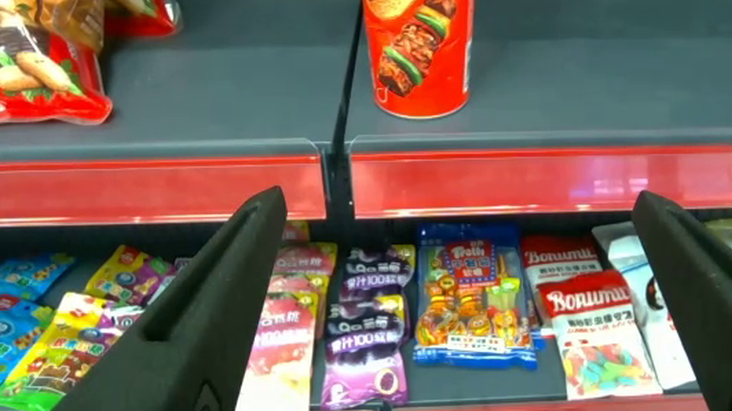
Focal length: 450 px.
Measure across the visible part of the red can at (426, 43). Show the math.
Real size: about 5.9 cm
Edges: (369, 43), (469, 43)
Size in the image = 469 - 369 = 100 px
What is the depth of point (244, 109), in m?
0.301
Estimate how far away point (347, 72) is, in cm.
34.1
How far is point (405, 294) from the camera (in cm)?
66.9
